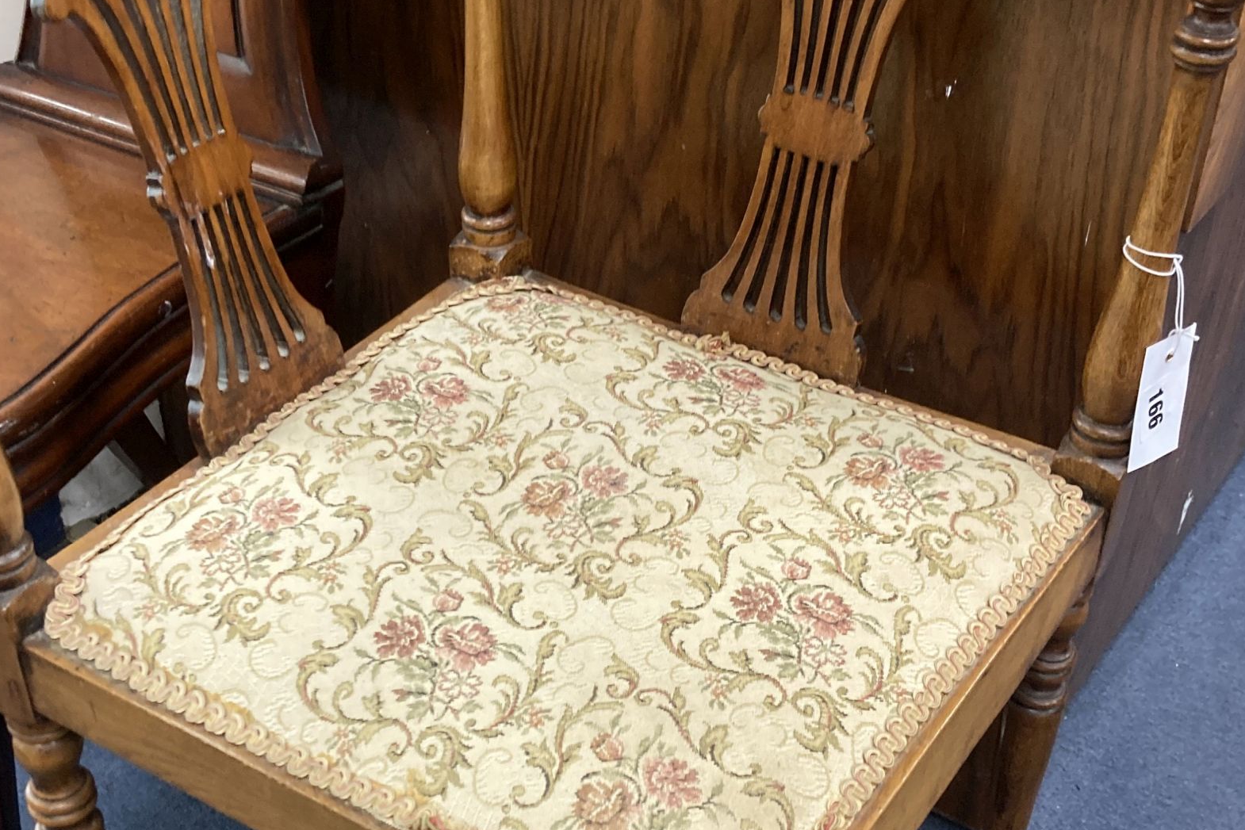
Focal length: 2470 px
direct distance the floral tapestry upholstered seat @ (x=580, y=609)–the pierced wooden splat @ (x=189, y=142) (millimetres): 346
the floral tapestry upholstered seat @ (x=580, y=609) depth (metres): 1.312
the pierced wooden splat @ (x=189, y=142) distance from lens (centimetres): 137.8
